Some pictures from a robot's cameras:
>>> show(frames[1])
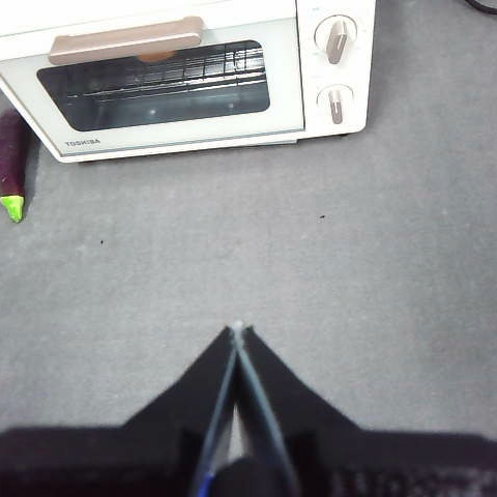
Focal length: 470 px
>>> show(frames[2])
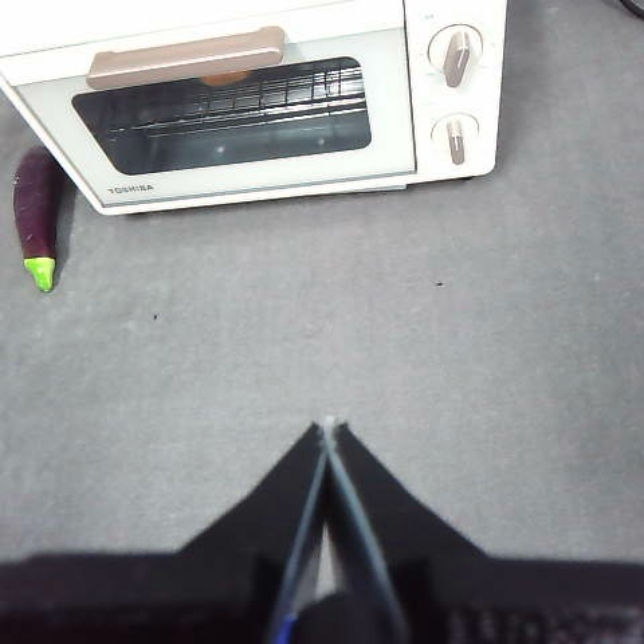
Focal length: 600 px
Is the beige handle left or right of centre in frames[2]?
left

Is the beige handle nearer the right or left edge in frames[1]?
left

